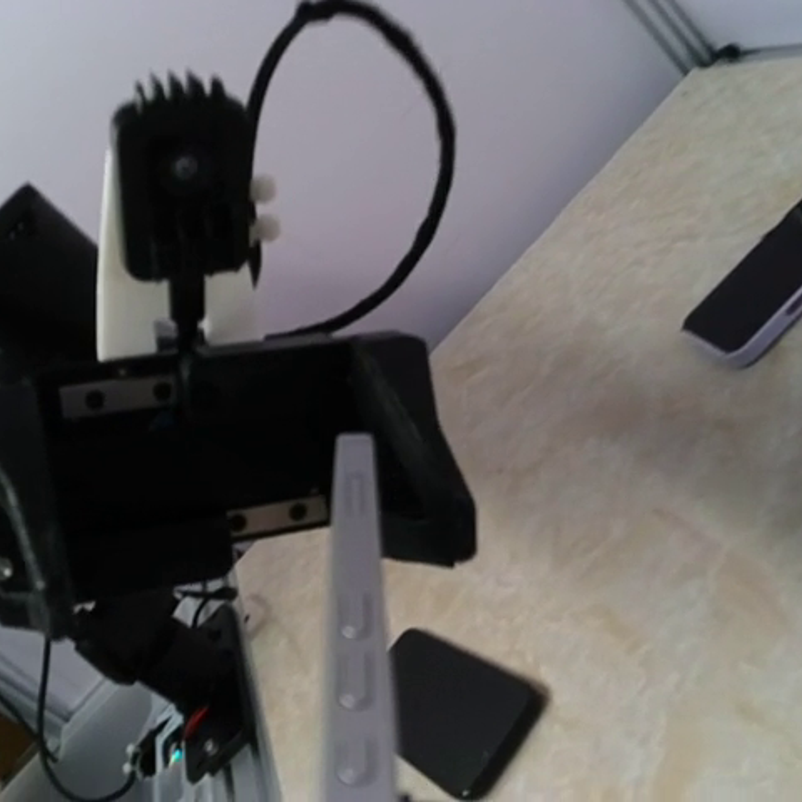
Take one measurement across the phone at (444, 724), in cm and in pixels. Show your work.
True span ≈ 7.1 cm
Edge pixels: (421, 770), (478, 657)
Apparent span = sqrt((478 - 421)^2 + (770 - 657)^2) = 127 px
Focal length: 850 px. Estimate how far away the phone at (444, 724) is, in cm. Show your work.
Distance = focal length * true span / apparent span = 850 * 7.1 / 127 = 47.5 cm
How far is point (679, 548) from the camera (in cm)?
42.0
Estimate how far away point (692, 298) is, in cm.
55.9
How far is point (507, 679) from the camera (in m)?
0.440
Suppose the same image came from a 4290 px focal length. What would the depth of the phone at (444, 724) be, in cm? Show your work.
Distance = focal length * true span / apparent span = 4290 * 7.1 / 127 = 239.8 cm
